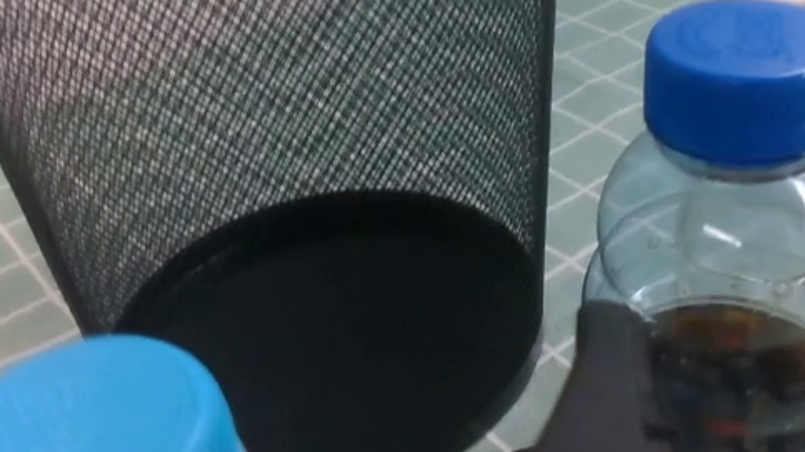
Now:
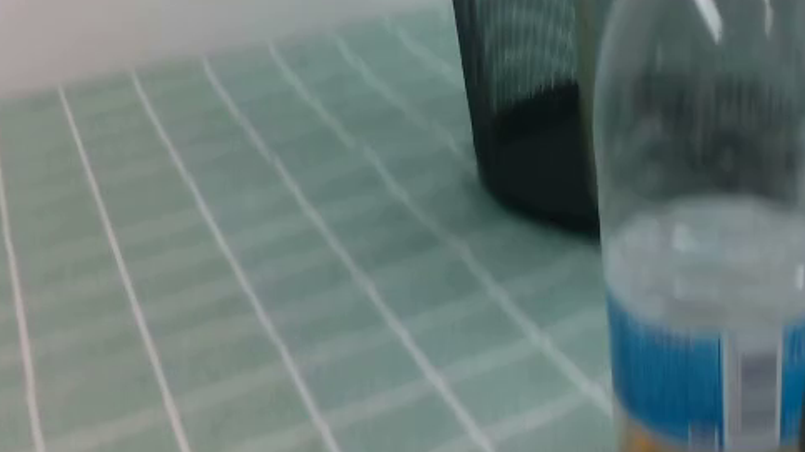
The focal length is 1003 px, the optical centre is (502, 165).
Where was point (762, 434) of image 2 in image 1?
out of view
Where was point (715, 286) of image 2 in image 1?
out of view
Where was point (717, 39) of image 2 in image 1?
out of view
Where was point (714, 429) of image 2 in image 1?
out of view
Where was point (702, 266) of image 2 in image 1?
out of view
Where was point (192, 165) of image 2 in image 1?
out of view
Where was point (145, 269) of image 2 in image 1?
out of view
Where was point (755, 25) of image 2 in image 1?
out of view
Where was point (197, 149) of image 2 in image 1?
out of view
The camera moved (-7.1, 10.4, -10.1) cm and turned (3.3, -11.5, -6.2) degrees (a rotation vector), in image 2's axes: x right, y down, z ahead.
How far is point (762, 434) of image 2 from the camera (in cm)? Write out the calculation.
In image 1: out of view, so can't triangulate
Estimated depth ≈ 26.8 cm
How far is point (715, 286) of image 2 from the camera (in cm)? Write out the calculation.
In image 1: out of view, so can't triangulate
Estimated depth ≈ 25.0 cm
